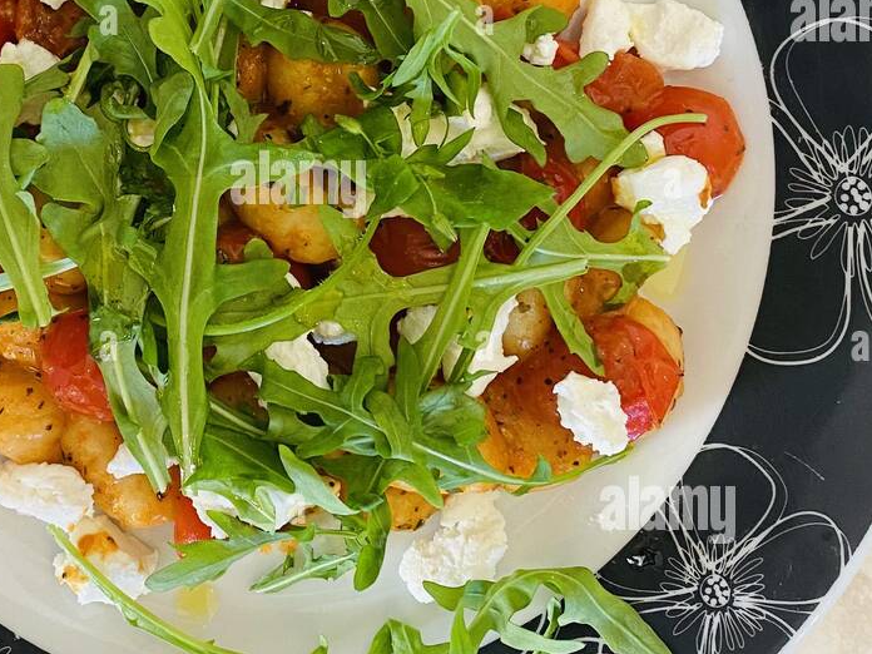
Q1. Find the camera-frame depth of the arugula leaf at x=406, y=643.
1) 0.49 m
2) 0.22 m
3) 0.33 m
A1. 3) 0.33 m

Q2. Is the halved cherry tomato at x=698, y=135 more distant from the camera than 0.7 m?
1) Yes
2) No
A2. 2) No

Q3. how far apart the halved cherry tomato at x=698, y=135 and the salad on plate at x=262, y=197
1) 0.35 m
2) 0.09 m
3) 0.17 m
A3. 2) 0.09 m

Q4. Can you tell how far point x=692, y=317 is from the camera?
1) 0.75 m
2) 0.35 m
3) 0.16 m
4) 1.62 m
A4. 2) 0.35 m

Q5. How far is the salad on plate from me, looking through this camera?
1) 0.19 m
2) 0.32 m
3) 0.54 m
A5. 2) 0.32 m

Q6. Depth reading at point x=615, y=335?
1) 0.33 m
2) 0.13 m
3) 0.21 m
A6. 1) 0.33 m

